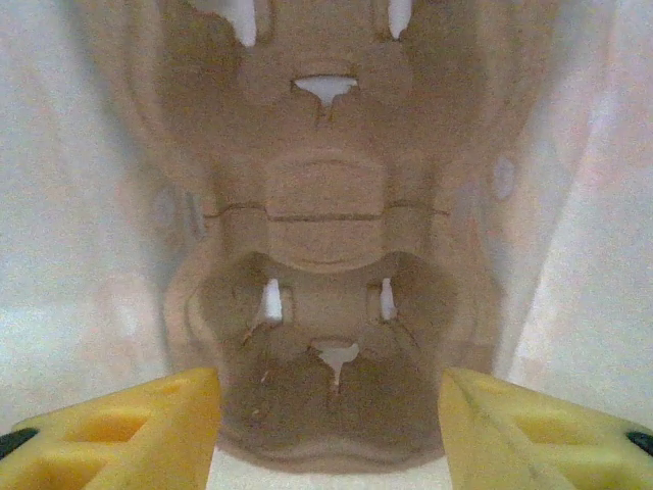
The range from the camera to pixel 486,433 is 2.7 inches.
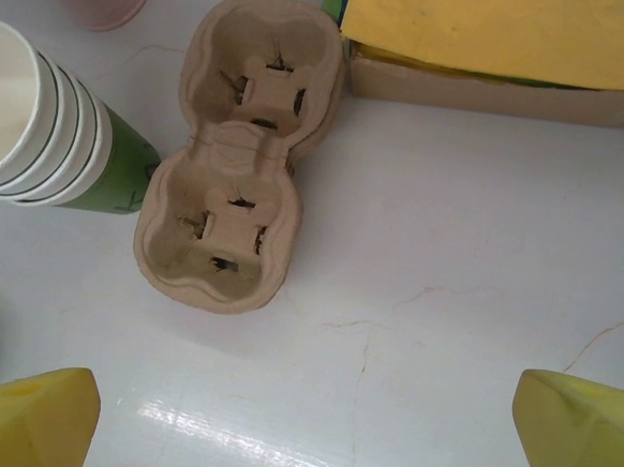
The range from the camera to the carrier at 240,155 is 10.8 inches.
